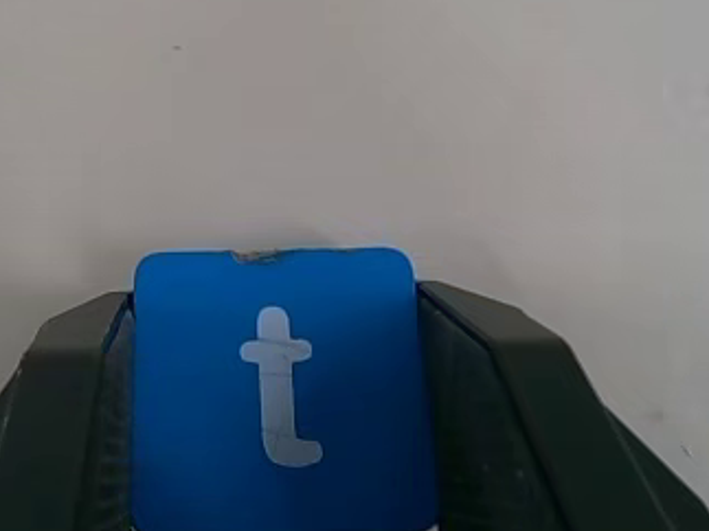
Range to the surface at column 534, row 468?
It's roughly 6.8 centimetres from the lens.

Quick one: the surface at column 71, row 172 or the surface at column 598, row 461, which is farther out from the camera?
The surface at column 71, row 172 lies farther out.

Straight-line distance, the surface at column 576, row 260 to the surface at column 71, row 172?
Best guess: 7.4 centimetres.

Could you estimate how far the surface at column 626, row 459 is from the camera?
The surface at column 626, row 459 sits about 6.9 centimetres away.

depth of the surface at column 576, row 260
It's about 12.4 centimetres away.

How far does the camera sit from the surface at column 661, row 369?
The depth is 12.0 centimetres.

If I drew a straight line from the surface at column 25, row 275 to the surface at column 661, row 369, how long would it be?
About 8.7 centimetres.

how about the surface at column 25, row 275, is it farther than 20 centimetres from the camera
No.

